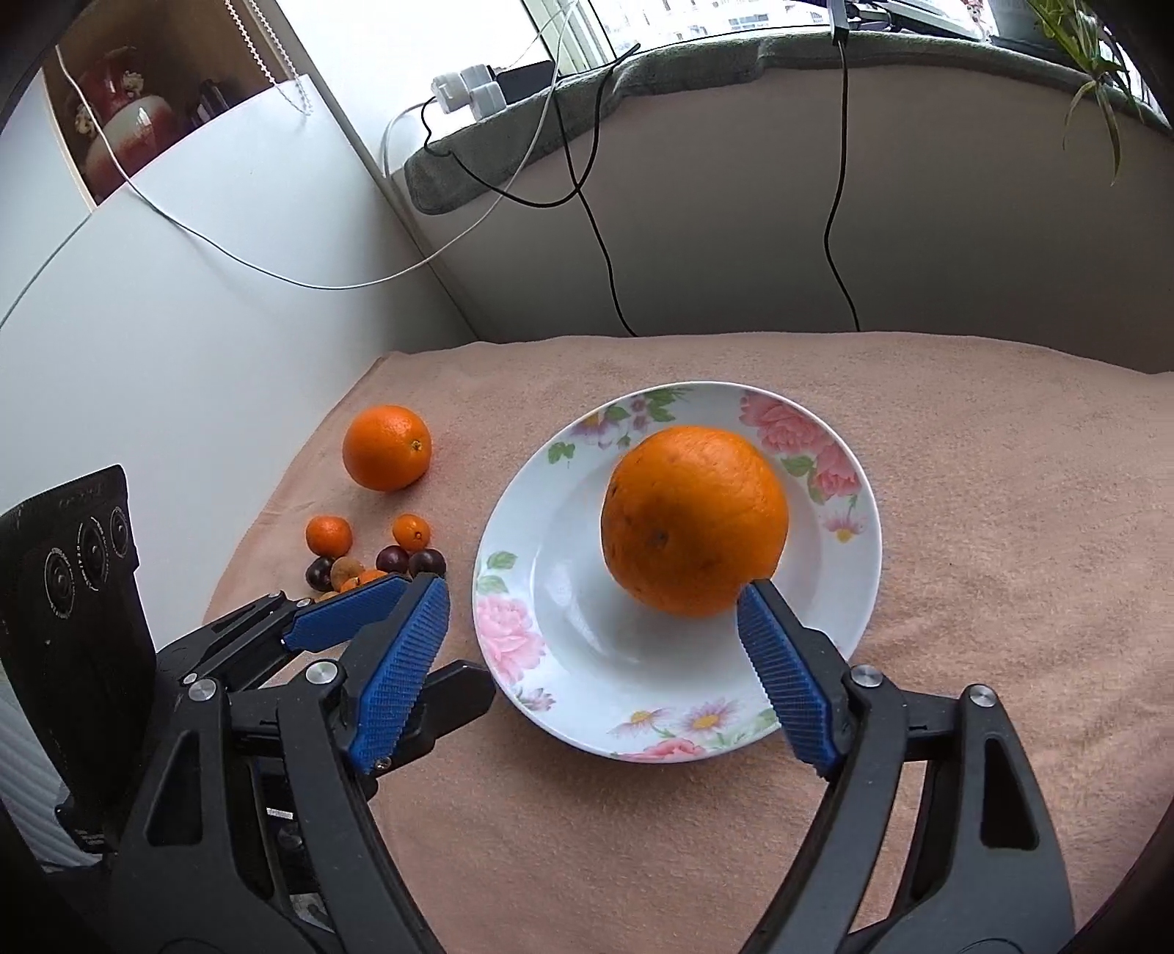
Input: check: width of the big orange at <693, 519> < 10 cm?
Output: Yes
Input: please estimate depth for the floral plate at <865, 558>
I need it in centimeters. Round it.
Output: About 14 cm from the camera.
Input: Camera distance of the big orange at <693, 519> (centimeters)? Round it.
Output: The depth is 15 cm.
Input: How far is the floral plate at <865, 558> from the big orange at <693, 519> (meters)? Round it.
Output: About 0.07 m, straight-line.
